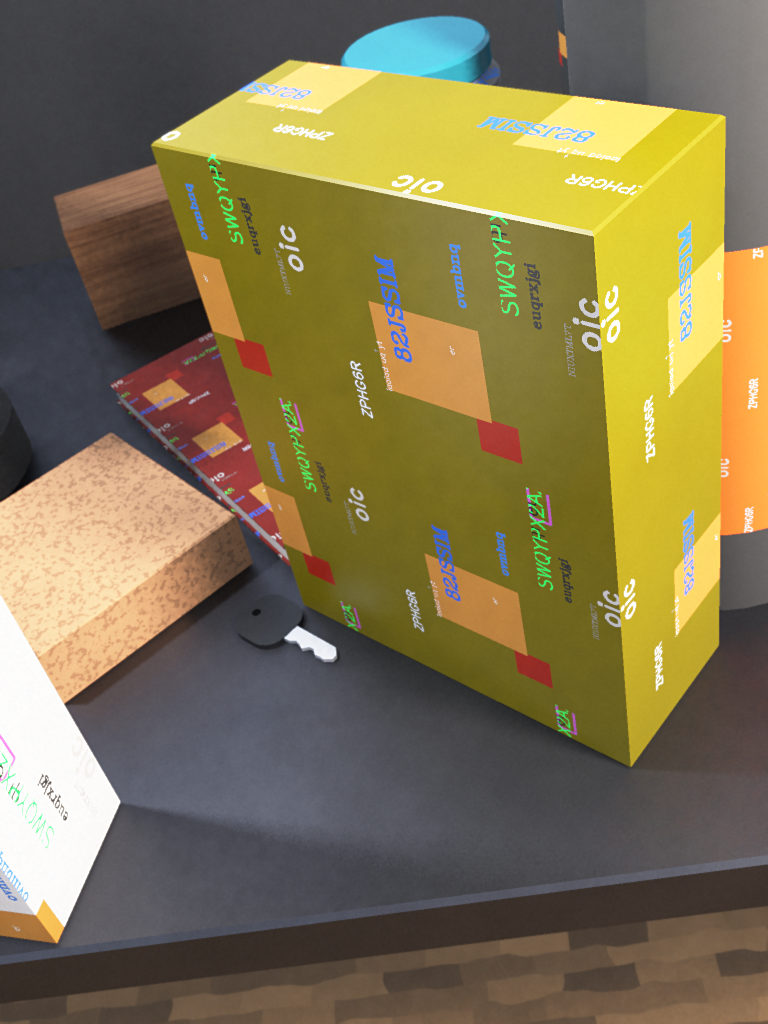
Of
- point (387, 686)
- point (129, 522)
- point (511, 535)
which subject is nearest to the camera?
point (511, 535)

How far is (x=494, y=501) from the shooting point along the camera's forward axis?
1.143 feet

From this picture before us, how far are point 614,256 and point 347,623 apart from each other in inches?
9.15

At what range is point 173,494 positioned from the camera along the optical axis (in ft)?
1.660

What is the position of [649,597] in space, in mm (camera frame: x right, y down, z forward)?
(83, 27, 357)

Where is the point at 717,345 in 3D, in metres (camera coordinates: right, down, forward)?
(0.097, -0.049, 0.335)

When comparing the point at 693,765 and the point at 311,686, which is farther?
the point at 311,686

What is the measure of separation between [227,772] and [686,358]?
22.5 cm

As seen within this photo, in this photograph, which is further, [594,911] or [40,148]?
[40,148]

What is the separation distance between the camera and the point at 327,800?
40.7 centimetres

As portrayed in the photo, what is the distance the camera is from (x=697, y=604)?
0.393 m

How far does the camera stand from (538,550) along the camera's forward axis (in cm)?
35.0

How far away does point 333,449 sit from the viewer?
1.278ft

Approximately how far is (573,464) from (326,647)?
17.6 centimetres

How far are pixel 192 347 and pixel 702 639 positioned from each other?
1.113 feet

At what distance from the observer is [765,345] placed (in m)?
0.359

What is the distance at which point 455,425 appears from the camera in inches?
13.28
